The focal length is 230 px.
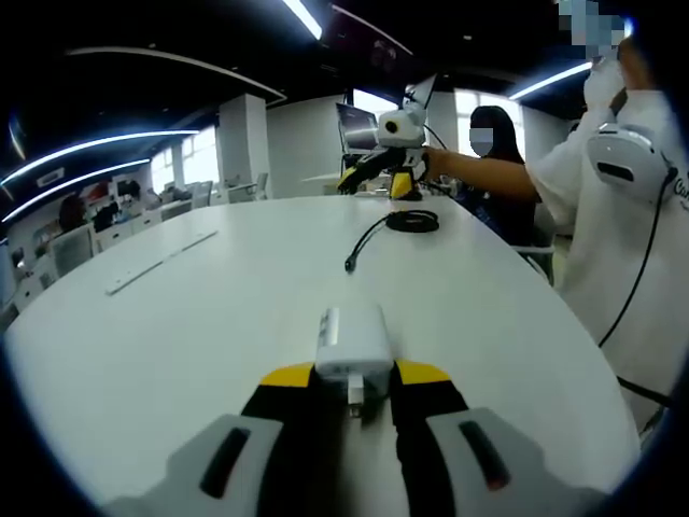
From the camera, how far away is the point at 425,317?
0.167 metres

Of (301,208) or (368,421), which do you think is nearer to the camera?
(368,421)

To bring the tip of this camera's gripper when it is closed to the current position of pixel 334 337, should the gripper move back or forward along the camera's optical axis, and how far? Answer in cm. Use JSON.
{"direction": "back", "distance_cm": 1.9}

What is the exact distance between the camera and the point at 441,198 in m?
0.704

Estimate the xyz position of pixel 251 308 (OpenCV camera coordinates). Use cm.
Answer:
(-8.9, 4.6, 18.9)

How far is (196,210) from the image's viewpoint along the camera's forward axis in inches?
38.07

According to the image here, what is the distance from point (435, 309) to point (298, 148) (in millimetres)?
5095

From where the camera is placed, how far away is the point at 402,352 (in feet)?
0.446

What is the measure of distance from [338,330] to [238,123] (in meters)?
4.834

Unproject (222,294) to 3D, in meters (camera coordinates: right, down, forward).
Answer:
(-0.135, 0.039, 0.212)

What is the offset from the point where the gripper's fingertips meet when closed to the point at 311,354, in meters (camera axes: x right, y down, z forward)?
(-0.023, 0.014, 0.015)

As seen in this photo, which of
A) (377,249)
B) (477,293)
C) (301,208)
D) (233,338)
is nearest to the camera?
(233,338)

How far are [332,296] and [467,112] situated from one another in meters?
5.382

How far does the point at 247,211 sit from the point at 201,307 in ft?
1.892

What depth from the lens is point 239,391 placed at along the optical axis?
107 millimetres

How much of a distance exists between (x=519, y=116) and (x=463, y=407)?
598.6cm

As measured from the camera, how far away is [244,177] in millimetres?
3847

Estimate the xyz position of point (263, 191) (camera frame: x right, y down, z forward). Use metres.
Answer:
(-1.472, -1.127, 3.544)

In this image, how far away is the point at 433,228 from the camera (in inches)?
14.61

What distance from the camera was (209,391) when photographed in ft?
0.338

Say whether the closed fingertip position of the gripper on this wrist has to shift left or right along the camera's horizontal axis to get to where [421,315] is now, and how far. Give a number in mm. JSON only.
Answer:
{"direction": "right", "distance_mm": 59}

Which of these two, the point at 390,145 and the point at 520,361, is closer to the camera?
the point at 520,361

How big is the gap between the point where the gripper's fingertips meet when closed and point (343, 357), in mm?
32

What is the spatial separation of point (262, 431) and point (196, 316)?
6.74 inches

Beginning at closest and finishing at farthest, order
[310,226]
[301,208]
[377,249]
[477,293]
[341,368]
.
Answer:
[341,368] < [477,293] < [377,249] < [310,226] < [301,208]

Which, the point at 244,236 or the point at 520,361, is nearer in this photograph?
the point at 520,361

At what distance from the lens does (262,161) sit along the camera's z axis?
409.9 centimetres
